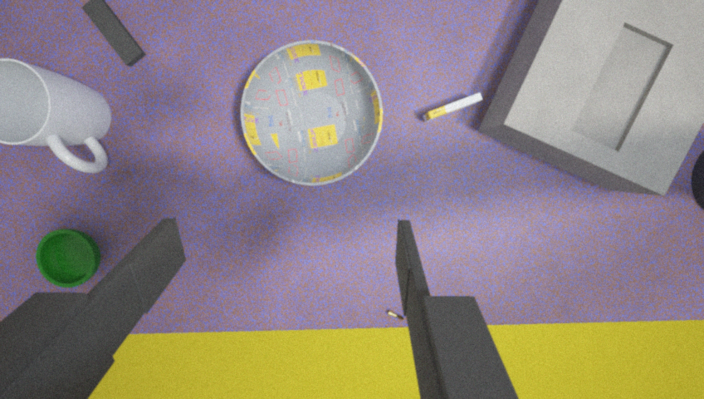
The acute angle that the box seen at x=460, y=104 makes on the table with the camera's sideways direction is 20 deg.
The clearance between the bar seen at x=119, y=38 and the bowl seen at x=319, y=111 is 134 mm.
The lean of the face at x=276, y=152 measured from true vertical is 37 deg.
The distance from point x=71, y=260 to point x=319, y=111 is 318 mm.
